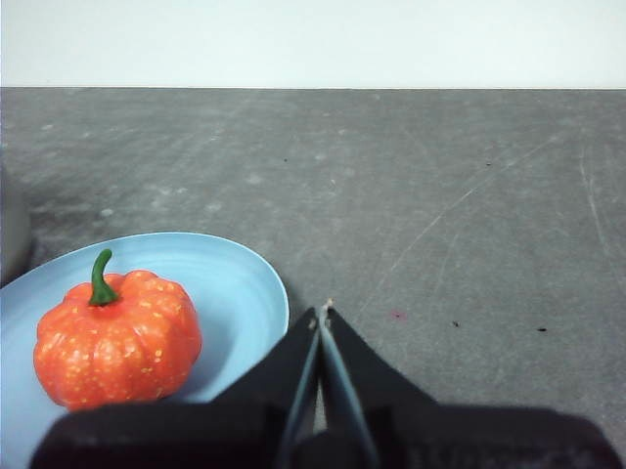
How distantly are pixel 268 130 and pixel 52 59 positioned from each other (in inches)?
19.21

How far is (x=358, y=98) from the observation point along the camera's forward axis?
69.4cm

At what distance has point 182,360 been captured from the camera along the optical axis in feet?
0.748

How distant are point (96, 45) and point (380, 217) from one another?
654mm

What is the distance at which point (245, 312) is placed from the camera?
296 millimetres

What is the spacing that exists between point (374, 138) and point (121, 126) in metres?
0.355

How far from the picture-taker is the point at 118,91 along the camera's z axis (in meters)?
0.769

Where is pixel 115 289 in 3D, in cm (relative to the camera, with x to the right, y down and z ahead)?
(-11.1, 3.1, 24.0)

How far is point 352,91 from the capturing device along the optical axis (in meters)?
0.726

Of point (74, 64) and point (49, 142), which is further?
point (74, 64)

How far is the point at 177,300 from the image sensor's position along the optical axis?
0.779 feet

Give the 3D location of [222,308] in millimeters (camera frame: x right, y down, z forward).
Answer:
(-68, 52, 304)

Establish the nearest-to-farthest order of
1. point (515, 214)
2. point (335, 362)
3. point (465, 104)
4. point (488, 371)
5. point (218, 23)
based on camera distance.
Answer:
point (335, 362), point (488, 371), point (515, 214), point (465, 104), point (218, 23)

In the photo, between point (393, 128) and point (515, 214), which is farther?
point (393, 128)

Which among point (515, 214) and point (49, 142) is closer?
point (515, 214)

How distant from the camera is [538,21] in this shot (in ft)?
2.101

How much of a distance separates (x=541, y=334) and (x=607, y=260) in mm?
106

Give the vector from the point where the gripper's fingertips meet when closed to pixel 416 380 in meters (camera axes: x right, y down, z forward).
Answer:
(0.055, 0.059, 0.120)

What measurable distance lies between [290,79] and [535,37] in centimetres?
38.0

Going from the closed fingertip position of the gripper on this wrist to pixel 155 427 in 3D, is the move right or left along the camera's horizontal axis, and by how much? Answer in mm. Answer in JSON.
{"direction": "left", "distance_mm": 20}

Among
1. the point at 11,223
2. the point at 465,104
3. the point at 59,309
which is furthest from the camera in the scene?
the point at 465,104

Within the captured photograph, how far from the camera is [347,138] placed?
55.8 cm

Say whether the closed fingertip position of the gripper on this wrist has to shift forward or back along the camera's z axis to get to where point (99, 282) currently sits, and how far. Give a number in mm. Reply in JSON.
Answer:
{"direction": "forward", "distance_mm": 97}

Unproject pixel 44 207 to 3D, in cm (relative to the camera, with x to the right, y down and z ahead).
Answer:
(-27.2, -2.5, 43.7)

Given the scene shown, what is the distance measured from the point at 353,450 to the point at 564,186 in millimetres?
432

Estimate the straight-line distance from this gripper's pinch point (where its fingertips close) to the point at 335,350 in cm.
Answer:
3.5

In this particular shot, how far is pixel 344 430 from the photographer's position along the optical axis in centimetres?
9.0
